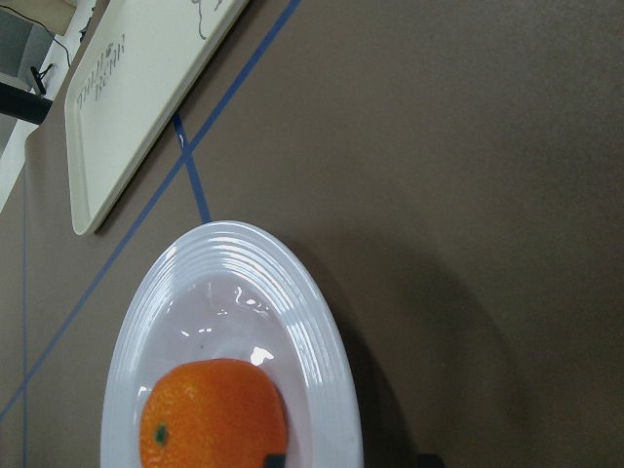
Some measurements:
distance from camera to point (55, 21)? It's 1.180 m away.
What distance is point (216, 321) from the camera at? Point (216, 321) sits about 0.263 m away.
Depth to point (29, 247), please. Close to 0.644 m.
Straight-line distance, point (579, 292) to point (252, 412)? Roughly 0.144 m in a straight line.
Looking at this photo, what's the depth of point (339, 185)? Somewhere near 0.242 m.
What is the depth value of point (252, 412)? Point (252, 412) sits about 0.206 m away.
Quick one: depth of point (72, 139)? Somewhere near 0.565 m.
